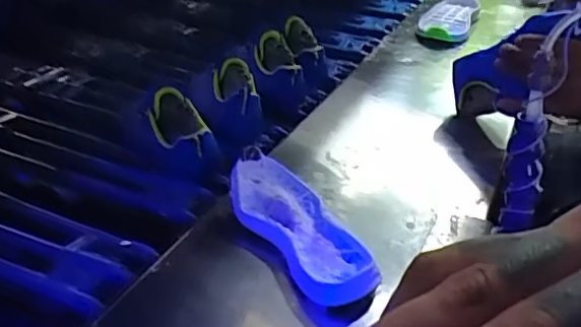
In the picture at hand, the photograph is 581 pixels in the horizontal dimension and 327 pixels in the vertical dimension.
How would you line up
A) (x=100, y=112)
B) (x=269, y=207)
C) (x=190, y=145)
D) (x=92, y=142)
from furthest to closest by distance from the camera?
(x=100, y=112)
(x=92, y=142)
(x=190, y=145)
(x=269, y=207)

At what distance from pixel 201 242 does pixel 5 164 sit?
0.302 m

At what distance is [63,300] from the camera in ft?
1.571

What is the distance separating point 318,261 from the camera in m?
0.461

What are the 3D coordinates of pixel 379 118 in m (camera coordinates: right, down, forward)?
(0.134, -0.068, 0.861)

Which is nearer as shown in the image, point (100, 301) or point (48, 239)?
point (100, 301)

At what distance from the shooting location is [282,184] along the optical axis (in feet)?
1.815

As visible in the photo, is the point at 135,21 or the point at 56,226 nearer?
the point at 56,226

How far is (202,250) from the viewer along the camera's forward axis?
1.593 ft

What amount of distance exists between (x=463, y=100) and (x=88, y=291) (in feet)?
1.637

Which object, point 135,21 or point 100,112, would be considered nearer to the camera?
point 100,112

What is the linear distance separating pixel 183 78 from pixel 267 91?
174mm

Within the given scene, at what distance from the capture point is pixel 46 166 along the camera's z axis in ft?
2.149

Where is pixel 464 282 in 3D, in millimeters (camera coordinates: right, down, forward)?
(47, 32, 153)

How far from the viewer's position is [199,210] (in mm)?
599

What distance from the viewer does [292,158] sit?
661 mm

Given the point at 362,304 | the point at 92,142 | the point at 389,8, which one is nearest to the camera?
the point at 362,304

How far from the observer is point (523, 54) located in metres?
0.640

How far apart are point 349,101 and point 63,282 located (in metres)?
0.476

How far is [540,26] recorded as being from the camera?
2.082ft

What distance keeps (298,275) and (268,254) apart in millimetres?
41

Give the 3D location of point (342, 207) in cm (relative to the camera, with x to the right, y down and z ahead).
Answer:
(5.1, 4.3, 55.8)
